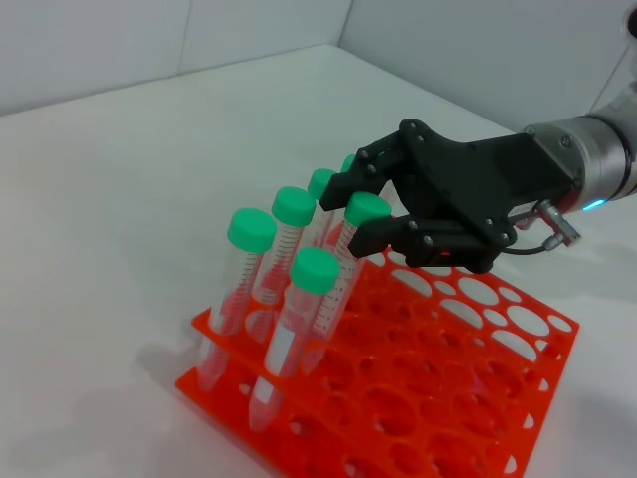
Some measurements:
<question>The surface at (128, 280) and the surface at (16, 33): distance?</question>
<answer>23.9 cm</answer>
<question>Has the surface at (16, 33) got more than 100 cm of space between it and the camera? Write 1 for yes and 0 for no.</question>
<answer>0</answer>
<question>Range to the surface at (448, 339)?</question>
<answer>38.4 cm</answer>
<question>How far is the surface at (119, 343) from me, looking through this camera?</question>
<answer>34.2 cm</answer>
